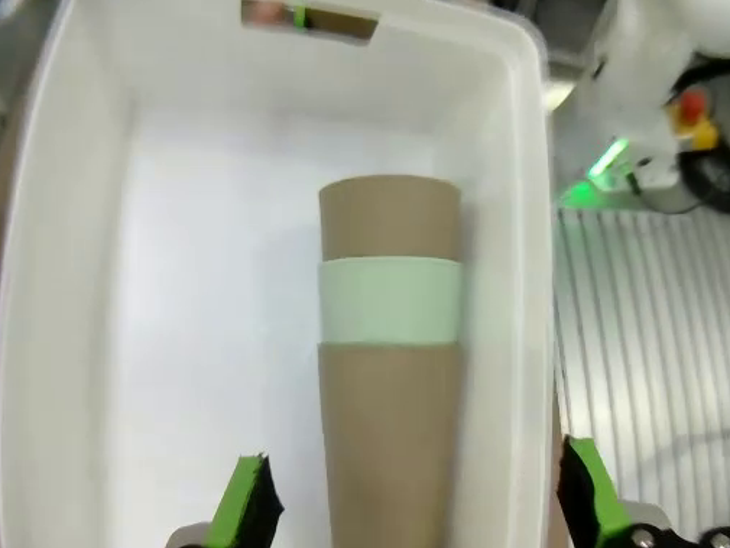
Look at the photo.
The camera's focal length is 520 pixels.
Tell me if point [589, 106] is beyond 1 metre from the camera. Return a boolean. false
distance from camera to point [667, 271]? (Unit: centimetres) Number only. 66.4
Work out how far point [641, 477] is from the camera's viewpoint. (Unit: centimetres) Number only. 53.2
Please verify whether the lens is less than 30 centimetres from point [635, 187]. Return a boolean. false
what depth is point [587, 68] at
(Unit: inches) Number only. 24.8
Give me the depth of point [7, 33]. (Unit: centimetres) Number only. 151.8
